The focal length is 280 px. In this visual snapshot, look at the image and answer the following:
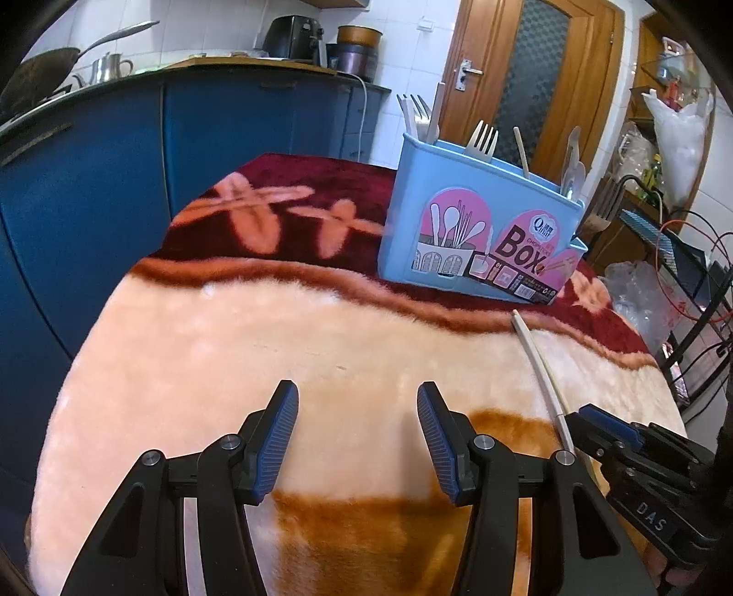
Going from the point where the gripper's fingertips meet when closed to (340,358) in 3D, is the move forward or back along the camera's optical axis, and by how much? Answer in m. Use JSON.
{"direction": "forward", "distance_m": 0.021}

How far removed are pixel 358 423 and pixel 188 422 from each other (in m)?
0.08

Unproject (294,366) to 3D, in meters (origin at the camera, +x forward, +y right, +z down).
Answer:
(0.143, -0.034, 0.027)

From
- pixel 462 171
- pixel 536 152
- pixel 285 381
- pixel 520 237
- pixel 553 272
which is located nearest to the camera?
pixel 285 381

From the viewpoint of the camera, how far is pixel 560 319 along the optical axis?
221 millimetres

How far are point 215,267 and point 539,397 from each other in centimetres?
24.2

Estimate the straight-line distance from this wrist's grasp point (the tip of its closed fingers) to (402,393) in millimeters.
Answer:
26

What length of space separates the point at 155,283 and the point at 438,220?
0.673 feet

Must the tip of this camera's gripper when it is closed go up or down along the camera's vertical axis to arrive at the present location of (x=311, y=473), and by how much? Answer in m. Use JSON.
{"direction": "down", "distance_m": 0.034}

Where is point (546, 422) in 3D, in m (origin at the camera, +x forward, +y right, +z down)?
(0.140, 0.117, 0.068)

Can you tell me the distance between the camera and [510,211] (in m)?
0.17

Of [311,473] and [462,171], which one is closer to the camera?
[311,473]

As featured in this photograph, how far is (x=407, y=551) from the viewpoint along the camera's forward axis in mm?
86

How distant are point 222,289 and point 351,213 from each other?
163 mm

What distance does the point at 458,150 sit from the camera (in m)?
0.19

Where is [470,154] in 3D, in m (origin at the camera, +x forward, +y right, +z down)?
(0.194, 0.091, -0.131)

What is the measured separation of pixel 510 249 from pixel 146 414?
25.7 centimetres

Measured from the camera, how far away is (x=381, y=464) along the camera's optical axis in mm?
115

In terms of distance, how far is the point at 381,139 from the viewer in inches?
53.19

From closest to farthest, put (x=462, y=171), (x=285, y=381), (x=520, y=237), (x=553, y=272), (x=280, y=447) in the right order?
(x=280, y=447) < (x=285, y=381) < (x=462, y=171) < (x=520, y=237) < (x=553, y=272)

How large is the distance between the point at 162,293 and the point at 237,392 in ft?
0.32

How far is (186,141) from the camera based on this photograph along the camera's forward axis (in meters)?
0.45

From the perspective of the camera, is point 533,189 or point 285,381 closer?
point 285,381

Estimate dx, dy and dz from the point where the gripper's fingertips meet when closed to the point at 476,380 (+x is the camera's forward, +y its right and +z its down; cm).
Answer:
(2.6, 7.0, 0.5)

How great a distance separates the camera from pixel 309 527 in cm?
8.9

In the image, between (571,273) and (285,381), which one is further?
(571,273)

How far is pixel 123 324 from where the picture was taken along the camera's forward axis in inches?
5.35
